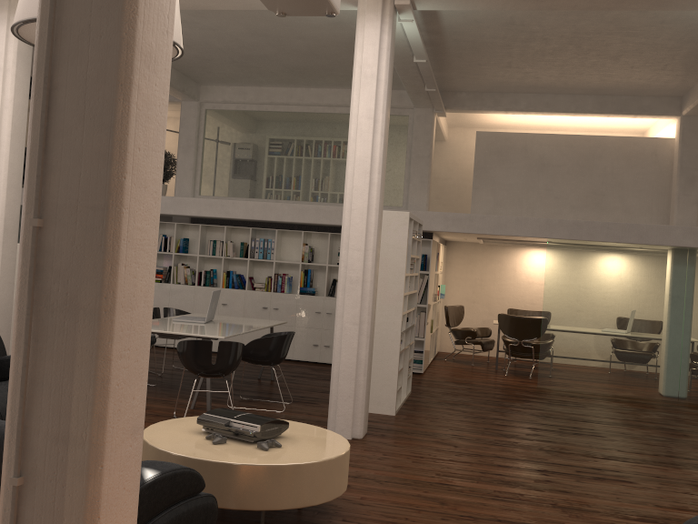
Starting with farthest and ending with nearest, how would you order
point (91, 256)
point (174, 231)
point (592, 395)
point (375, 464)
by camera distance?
point (174, 231) > point (592, 395) > point (375, 464) > point (91, 256)

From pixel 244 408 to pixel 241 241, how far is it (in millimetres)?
6087

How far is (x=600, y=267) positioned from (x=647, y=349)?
1.62m

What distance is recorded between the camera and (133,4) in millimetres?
2904

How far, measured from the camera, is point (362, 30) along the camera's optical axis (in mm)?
9188

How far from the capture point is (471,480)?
777cm

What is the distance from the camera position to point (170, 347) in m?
16.1

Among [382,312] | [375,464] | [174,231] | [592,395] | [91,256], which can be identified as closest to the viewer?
[91,256]

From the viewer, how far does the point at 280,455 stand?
229 inches

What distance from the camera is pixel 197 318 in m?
11.8

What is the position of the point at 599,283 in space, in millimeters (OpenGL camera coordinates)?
(4379, -371, -14350)

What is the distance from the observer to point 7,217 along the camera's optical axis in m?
10.1

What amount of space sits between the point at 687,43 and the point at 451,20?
332 cm

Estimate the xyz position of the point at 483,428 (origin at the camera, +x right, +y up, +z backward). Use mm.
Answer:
(1704, -2110, -10338)

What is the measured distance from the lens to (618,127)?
58.8 ft

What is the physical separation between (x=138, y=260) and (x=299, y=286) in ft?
40.2

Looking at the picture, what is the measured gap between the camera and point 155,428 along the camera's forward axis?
20.7 ft

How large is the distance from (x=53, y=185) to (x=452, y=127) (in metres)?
17.0

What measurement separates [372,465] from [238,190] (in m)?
9.23

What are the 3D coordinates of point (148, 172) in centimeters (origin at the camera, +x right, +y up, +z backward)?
(-78, 35, -311)

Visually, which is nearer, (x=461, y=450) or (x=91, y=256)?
(x=91, y=256)

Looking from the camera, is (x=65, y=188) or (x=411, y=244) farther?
(x=411, y=244)

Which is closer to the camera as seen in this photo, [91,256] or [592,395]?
[91,256]
